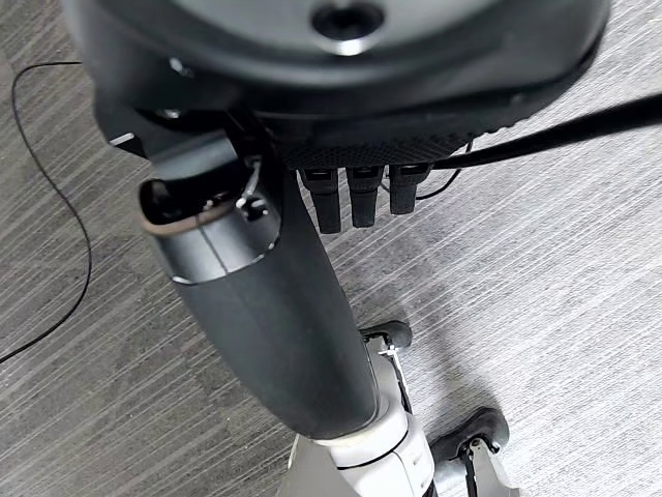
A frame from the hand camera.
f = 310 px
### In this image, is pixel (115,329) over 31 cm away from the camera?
Yes

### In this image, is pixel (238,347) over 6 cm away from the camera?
Yes

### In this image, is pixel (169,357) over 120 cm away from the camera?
No

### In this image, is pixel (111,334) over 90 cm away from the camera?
No

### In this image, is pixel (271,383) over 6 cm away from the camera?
Yes

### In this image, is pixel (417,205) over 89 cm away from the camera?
No

